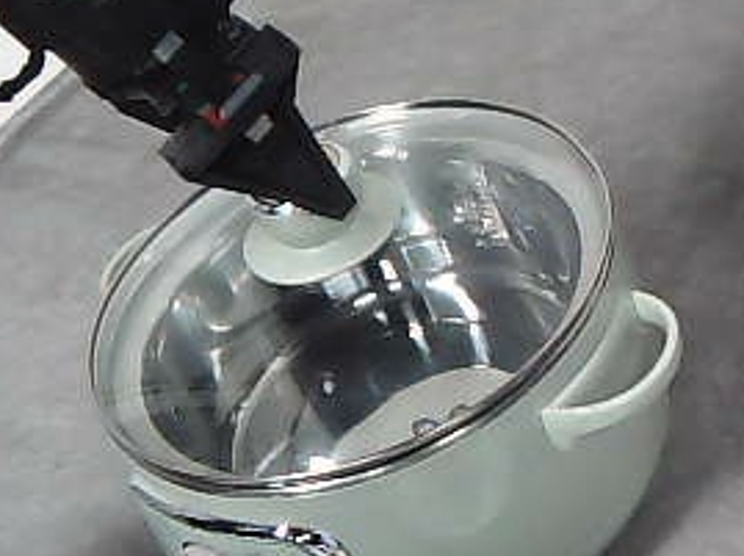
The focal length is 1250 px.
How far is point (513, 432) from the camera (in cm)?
48.1
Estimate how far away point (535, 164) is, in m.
0.590
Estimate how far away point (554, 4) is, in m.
0.927
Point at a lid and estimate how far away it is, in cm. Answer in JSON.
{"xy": [236, 380], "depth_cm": 61.8}
